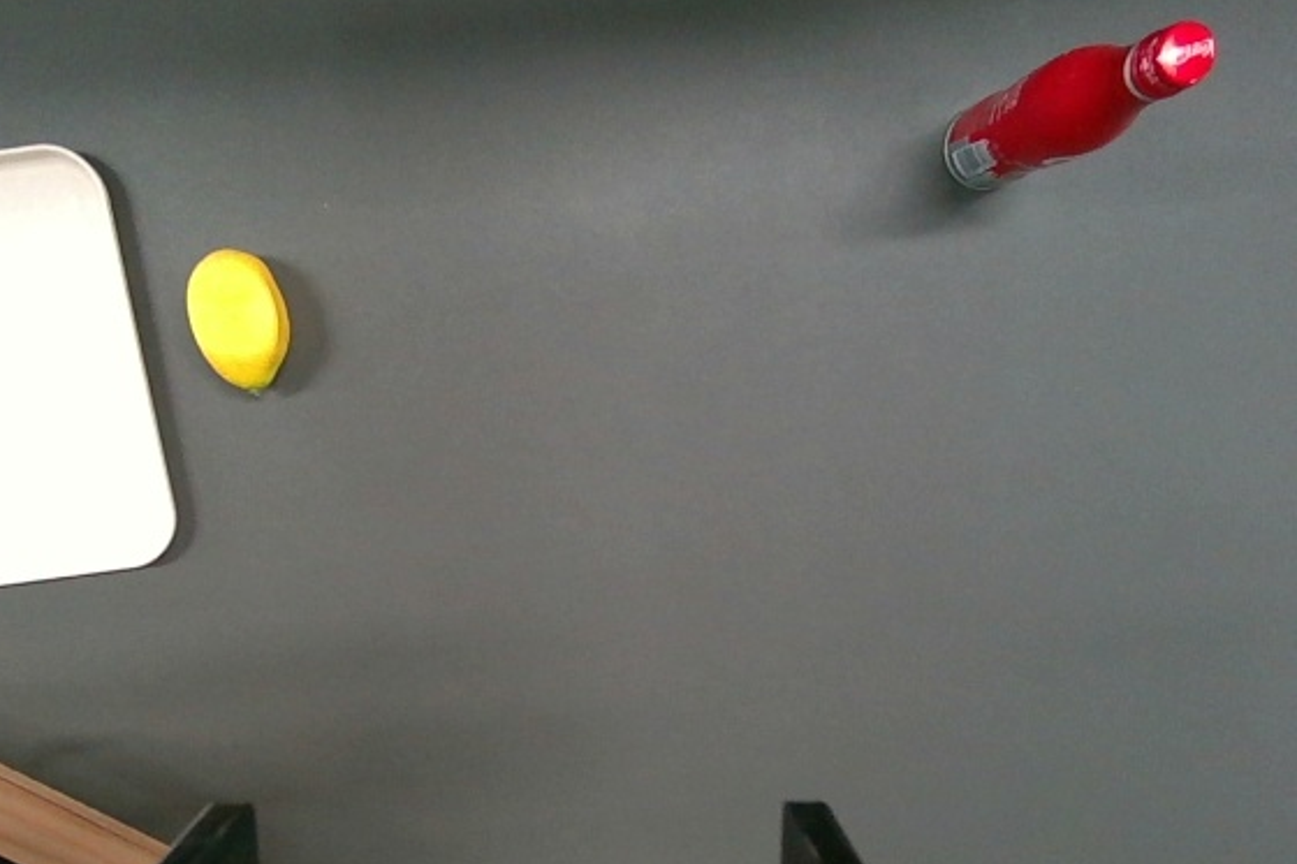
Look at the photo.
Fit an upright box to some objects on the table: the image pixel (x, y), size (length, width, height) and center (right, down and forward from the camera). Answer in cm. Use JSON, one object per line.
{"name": "red bottle", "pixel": [1080, 100], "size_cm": [4.5, 4.5, 18.5], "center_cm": [20.9, -16.5, 51.4]}

